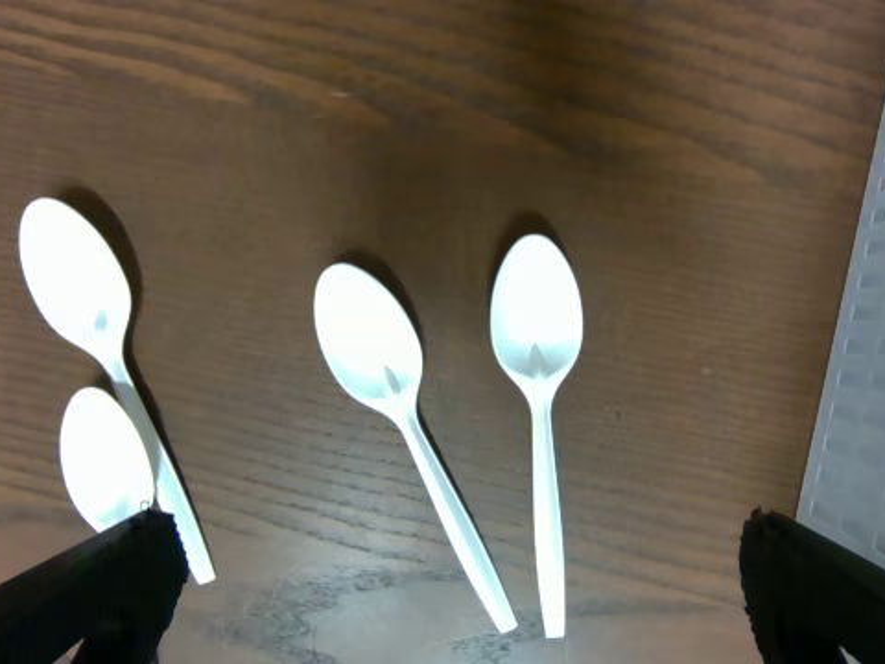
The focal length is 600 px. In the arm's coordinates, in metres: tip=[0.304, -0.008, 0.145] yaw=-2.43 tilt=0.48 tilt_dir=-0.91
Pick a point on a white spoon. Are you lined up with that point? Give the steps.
White spoon: pixel (104, 452)
Where the gripper would land: (441, 422)
Error right in the picture ≈ -0.136 m
Error up in the picture ≈ -0.012 m
Picture right, in the arm's axes = (cos(yaw), sin(yaw)) = (cos(-2.43), sin(-2.43)) = (-0.757, -0.653)
Picture up, in the arm's axes = (-sin(yaw), cos(yaw)) = (0.653, -0.757)
Move = error right · picture right + error up · picture up = -0.136 · (-0.757, -0.653) + (-0.012) · (0.653, -0.757) = (0.095, 0.098) m
Goal = tip + move = (0.304, -0.008) + (0.095, 0.098) = (0.399, 0.090) m
Length of the move = √(0.095² + 0.098²) = 0.136 m
Lined up (within 0.02 m)? 0.136 ≥ 0.02, so no
